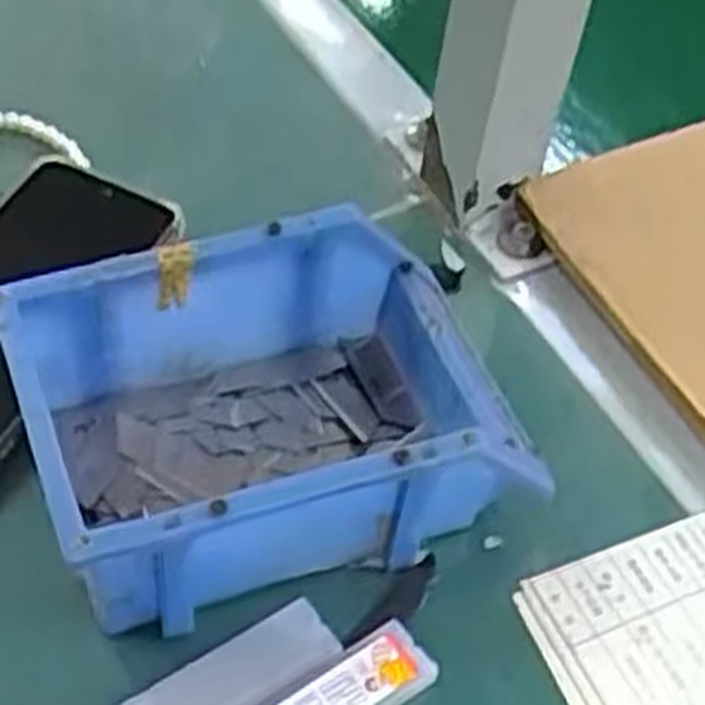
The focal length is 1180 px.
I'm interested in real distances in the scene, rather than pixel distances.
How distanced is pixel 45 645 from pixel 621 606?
212mm

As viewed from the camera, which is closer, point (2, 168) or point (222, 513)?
point (222, 513)

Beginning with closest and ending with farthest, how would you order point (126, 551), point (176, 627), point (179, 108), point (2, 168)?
point (126, 551) → point (176, 627) → point (2, 168) → point (179, 108)

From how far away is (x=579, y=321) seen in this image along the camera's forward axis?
20.80 inches

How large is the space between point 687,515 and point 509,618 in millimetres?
86

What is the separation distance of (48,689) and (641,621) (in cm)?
21.6

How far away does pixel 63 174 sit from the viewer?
531mm

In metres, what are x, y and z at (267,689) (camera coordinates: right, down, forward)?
(-0.029, 0.115, 0.396)

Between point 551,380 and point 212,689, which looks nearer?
point 212,689

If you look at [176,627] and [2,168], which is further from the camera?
[2,168]

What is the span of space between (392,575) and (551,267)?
0.572 feet

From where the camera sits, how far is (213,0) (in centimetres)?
63.4

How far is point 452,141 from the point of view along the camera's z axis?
1.732 feet

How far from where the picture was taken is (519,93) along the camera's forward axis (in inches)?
19.81

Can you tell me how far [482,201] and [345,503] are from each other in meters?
0.203

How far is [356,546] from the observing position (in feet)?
1.406

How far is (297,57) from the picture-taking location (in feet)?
2.000

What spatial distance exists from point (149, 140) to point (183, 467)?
9.68 inches

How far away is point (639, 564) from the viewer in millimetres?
455

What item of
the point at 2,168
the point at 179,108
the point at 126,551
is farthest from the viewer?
the point at 179,108

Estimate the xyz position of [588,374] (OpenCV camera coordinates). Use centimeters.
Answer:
(9.9, 1.0, 51.0)

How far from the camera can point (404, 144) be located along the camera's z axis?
583mm

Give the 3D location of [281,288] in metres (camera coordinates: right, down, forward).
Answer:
(-0.028, -0.025, 0.464)
